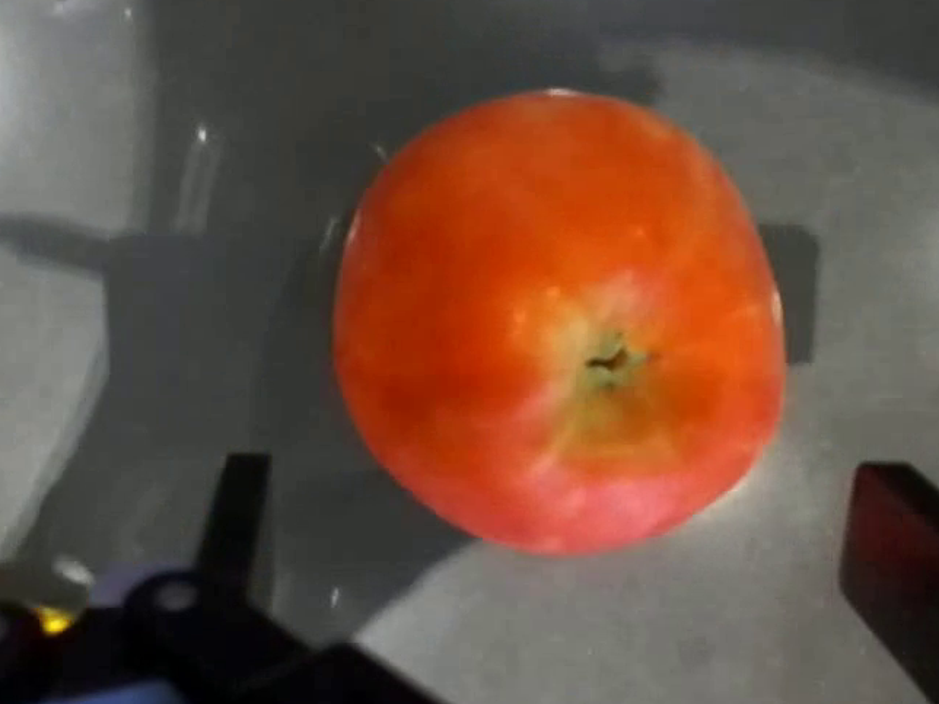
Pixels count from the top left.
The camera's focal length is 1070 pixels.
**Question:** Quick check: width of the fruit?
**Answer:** 0.076 m.

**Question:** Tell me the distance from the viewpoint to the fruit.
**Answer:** 0.166 m.

